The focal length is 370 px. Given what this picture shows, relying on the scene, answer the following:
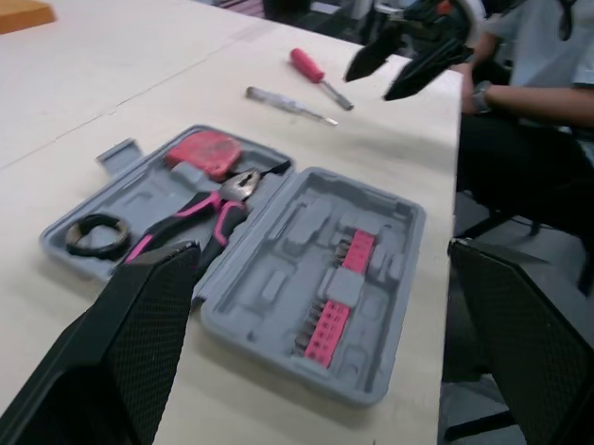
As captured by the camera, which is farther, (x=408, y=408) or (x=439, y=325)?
(x=439, y=325)

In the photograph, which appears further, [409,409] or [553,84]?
[553,84]

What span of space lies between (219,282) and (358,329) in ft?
0.319

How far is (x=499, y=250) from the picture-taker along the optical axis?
0.281 feet

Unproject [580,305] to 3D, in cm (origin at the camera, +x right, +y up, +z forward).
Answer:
(4.9, -1.4, 6.4)

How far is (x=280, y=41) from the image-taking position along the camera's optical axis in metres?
0.690

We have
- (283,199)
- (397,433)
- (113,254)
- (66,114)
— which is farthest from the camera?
(66,114)

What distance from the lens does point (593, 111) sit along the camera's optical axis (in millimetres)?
796

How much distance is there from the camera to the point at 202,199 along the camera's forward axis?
11.90 inches

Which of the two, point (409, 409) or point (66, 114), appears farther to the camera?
point (66, 114)

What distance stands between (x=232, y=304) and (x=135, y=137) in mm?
244

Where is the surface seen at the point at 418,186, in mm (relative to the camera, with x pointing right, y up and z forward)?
(131, 38, 400)

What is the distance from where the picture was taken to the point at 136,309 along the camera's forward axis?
0.065m

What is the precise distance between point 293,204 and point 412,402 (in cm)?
17.7

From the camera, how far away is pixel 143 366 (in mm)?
67

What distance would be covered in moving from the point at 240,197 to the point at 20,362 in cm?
18.5

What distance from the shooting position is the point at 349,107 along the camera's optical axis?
51.4cm

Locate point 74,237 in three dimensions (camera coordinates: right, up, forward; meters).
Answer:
(-0.159, -0.011, 0.263)

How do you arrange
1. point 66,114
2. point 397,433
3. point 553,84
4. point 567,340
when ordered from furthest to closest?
point 553,84 > point 66,114 > point 397,433 > point 567,340

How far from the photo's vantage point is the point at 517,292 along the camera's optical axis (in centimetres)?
7.3

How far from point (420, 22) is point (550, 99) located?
66.1 cm

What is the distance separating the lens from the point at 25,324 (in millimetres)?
227

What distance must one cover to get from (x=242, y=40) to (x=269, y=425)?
642 mm
